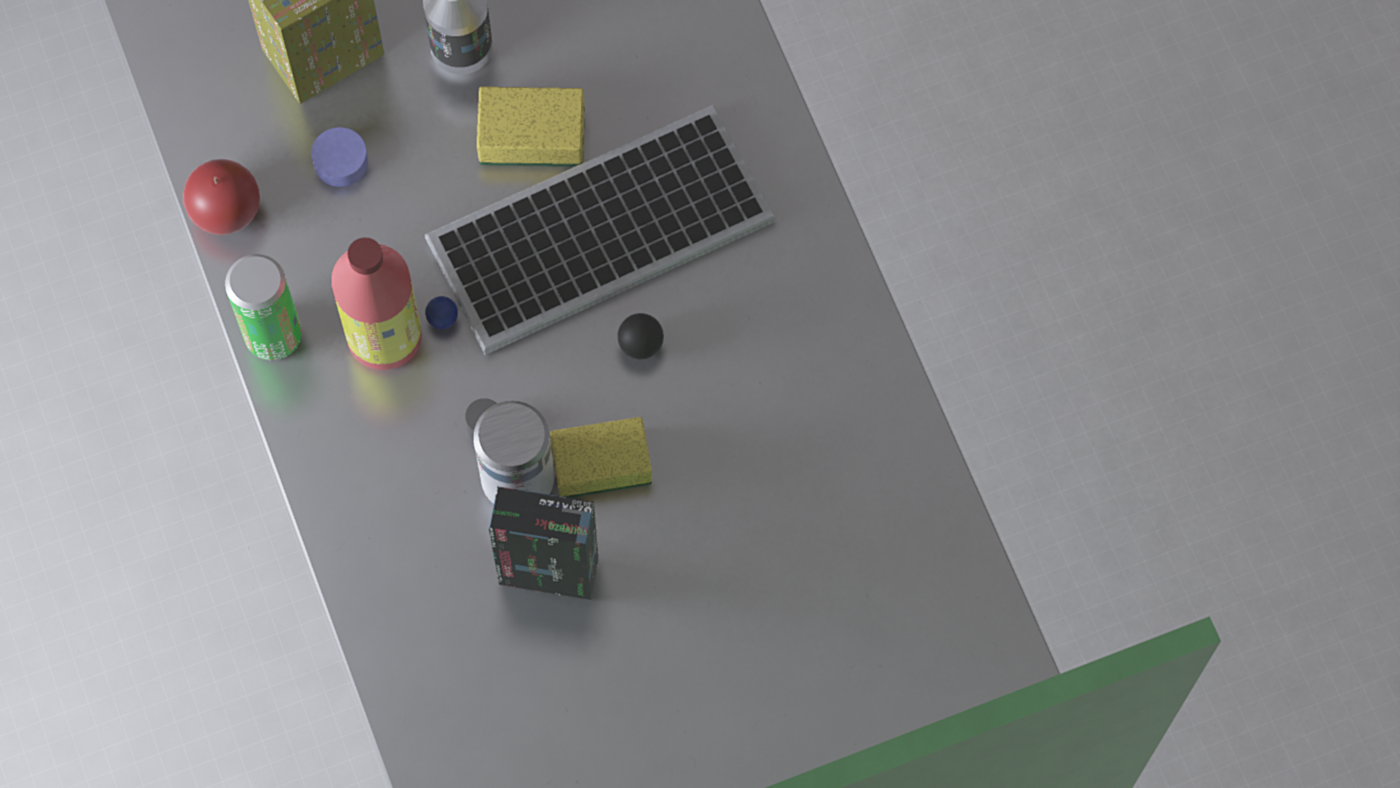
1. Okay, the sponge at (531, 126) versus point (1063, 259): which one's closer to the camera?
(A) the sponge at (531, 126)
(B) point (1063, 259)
(A) the sponge at (531, 126)
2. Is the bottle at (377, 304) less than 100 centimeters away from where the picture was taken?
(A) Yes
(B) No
(B) No
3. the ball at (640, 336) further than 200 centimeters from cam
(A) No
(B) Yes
(B) Yes
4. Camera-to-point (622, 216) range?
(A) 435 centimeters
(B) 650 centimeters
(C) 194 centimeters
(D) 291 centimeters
(D) 291 centimeters
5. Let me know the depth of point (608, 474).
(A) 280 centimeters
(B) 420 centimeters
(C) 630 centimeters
(A) 280 centimeters
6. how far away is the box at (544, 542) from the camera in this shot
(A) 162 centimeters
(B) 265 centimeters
(B) 265 centimeters
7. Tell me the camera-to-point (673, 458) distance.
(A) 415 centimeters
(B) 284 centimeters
(B) 284 centimeters
